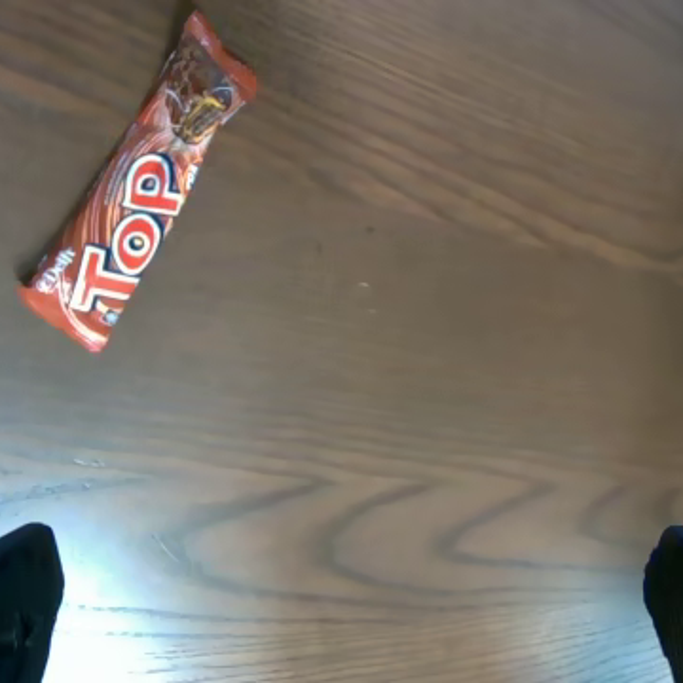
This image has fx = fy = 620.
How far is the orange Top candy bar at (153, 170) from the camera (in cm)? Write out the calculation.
Real span ~ 17.0 cm
Endpoints: (57, 326), (226, 53)
Apparent span = sqrt((226 - 57)**2 + (326 - 53)**2) = 321 px
Depth = focal length * real span / apparent span = 620 * 17.0 / 321 = 32.8 cm
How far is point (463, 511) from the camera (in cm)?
44.2
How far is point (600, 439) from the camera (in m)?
0.50
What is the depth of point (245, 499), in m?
0.37
